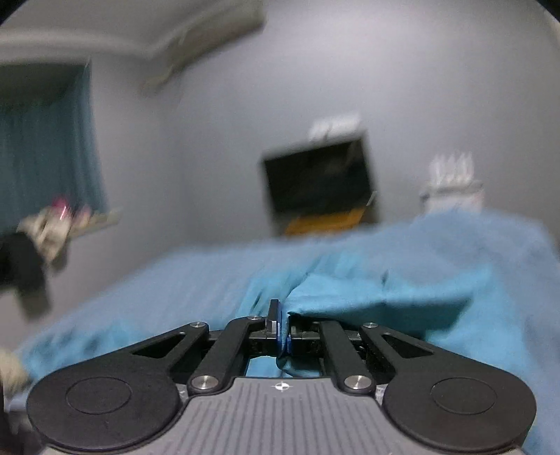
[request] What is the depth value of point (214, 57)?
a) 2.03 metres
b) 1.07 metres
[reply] a) 2.03 metres
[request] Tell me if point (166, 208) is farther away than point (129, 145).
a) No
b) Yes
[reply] b) Yes
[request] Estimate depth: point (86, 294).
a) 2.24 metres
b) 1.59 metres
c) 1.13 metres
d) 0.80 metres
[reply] b) 1.59 metres
